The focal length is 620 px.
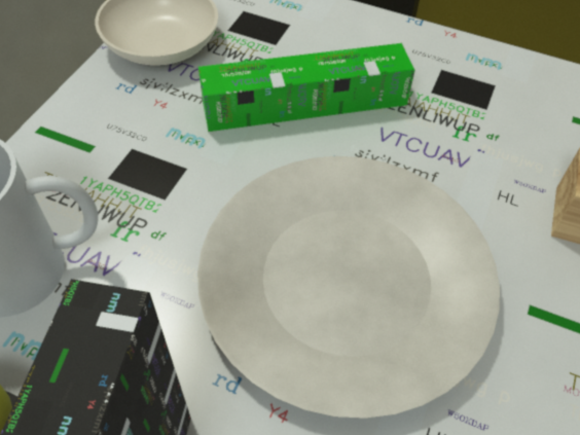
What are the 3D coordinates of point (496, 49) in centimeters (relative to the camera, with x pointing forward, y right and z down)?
(63.8, 21.3, -17.3)

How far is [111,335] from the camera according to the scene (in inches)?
10.27

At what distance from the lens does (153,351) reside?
0.295 m

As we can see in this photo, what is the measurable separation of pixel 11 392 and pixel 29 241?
3.97 inches

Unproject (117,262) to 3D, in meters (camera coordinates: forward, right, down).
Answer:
(0.478, -0.131, 0.034)

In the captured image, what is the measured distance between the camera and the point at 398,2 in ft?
5.230

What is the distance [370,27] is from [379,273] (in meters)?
0.305

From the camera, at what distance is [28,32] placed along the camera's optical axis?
746mm

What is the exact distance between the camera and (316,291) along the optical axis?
18.17 inches

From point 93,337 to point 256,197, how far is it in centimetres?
25.4

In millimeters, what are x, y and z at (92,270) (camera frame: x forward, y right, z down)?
(473, -149, 40)

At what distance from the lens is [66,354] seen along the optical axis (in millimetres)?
256

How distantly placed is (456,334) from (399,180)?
0.140 m

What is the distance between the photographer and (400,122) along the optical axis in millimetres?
573

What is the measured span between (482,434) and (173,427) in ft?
0.654

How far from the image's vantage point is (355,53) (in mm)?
561

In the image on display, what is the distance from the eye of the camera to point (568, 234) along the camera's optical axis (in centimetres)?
49.1
